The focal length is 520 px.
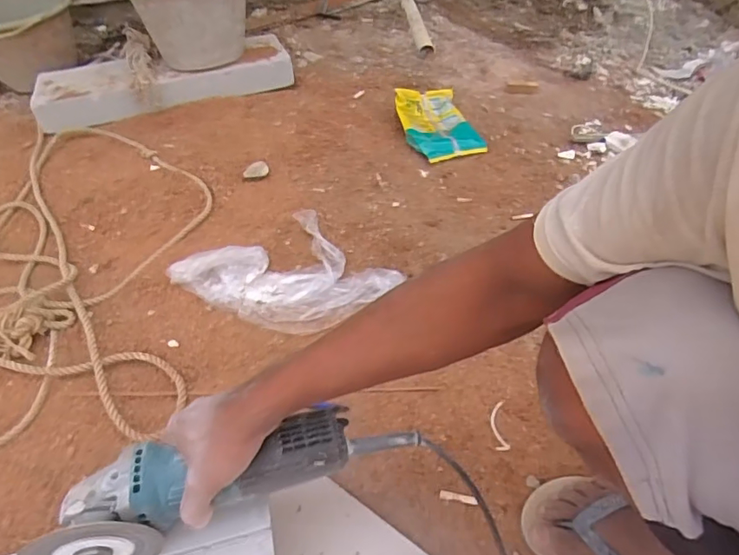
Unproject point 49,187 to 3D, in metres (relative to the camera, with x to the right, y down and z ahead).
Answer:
(-0.659, -0.187, 1.047)

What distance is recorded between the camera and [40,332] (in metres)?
0.773

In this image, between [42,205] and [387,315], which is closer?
[387,315]

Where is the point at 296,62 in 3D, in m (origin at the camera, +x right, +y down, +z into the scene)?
(-0.211, -0.618, 1.445)

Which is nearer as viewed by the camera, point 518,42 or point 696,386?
point 696,386

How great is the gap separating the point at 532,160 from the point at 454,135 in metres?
0.182

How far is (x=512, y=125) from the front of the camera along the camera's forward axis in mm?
1215

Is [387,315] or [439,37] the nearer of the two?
[387,315]

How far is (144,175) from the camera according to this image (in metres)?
1.054

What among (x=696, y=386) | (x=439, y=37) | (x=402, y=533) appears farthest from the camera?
(x=439, y=37)

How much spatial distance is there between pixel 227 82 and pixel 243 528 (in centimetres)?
107.6

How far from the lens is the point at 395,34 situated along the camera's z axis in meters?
1.543

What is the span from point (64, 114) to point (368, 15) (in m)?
0.970

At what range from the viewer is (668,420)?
0.271 m

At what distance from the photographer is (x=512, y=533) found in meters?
0.612

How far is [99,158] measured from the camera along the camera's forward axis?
1104 mm

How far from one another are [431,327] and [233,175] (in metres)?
0.791

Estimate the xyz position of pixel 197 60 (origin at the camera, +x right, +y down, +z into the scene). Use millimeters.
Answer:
(-421, -531, 1226)

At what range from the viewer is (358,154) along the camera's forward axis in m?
1.153

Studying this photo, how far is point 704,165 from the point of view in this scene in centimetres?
23.5

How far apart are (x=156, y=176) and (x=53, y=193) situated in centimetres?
20.7

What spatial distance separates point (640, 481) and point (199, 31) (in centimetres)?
123.4

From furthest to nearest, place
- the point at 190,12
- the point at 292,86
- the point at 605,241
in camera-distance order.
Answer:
the point at 292,86, the point at 190,12, the point at 605,241
